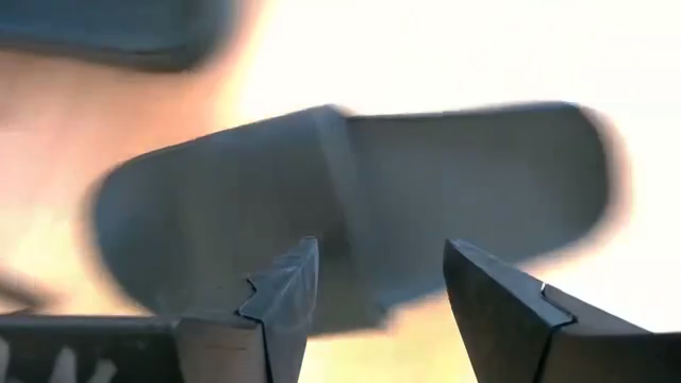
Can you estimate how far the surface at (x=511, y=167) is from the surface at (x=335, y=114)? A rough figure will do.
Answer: 93 millimetres
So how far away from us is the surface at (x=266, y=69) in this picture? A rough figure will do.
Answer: 181 millimetres
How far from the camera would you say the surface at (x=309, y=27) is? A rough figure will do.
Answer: 182 millimetres
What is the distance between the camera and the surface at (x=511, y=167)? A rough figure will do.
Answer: 173 millimetres
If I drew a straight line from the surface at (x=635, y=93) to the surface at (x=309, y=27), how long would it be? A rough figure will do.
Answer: 173 millimetres
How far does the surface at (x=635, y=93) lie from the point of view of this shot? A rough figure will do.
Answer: 176 millimetres
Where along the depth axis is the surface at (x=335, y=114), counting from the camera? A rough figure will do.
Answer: 175 millimetres
